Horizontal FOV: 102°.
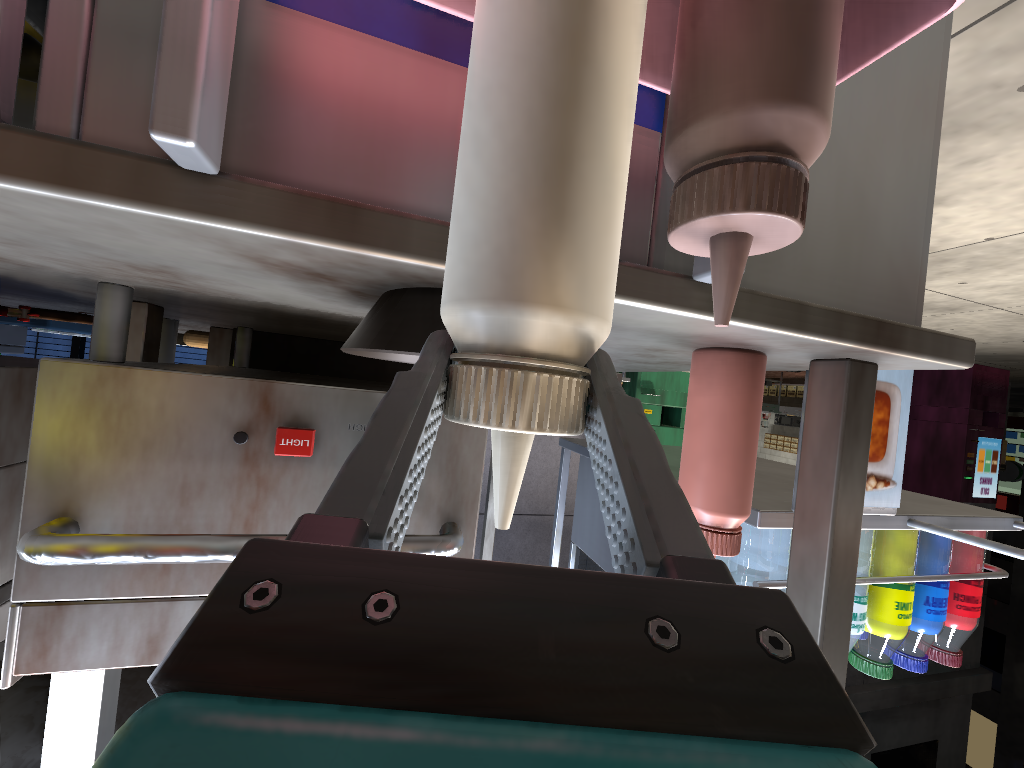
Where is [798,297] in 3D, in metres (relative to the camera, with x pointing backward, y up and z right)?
(-0.305, 0.063, 0.210)

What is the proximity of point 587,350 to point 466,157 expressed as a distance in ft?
0.23

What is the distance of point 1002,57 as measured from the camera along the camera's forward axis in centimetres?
106.9

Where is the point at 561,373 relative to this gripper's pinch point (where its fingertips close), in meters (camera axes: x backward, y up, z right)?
(0.042, -0.007, 0.013)

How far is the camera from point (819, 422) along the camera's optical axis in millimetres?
343

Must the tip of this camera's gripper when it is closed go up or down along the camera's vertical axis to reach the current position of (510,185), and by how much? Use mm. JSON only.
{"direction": "up", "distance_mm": 45}

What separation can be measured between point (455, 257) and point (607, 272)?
0.05 m

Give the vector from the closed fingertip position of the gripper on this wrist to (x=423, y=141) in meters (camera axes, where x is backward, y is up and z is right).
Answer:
(-0.057, 0.121, -0.050)

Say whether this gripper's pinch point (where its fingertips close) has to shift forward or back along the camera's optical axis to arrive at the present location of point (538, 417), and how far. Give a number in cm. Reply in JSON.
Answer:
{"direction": "back", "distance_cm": 4.8}

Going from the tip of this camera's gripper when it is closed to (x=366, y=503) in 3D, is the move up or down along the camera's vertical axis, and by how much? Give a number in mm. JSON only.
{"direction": "down", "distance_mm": 34}

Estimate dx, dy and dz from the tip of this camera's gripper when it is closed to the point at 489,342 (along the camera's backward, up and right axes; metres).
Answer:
(0.046, 0.002, -0.009)

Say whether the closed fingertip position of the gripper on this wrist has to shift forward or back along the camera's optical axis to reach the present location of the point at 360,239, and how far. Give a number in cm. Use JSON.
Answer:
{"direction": "forward", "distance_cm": 2.1}

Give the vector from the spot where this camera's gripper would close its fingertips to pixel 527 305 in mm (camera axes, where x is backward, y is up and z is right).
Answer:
(54, 11, 2)

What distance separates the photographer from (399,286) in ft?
0.82

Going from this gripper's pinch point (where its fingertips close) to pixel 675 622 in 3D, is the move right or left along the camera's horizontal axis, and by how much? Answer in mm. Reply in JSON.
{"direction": "right", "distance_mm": 20}

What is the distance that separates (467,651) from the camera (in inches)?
1.97

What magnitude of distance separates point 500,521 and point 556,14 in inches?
5.96

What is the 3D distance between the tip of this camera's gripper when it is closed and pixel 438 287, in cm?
9.6

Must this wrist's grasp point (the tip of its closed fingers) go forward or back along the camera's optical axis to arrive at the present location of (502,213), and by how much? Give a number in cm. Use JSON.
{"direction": "back", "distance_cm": 5.2}

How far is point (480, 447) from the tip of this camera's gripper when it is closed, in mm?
289
